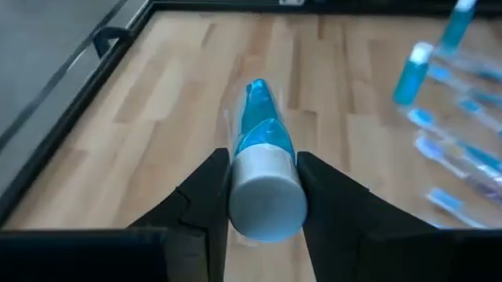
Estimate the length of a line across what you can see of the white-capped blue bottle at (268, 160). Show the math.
Real size ≈ 1.9 cm
Opposite edges: (232, 160), (295, 160)
Size in the image = 295 - 232 = 63 px
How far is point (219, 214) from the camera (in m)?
0.075
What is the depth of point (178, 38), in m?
0.646
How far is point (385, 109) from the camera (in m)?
0.472
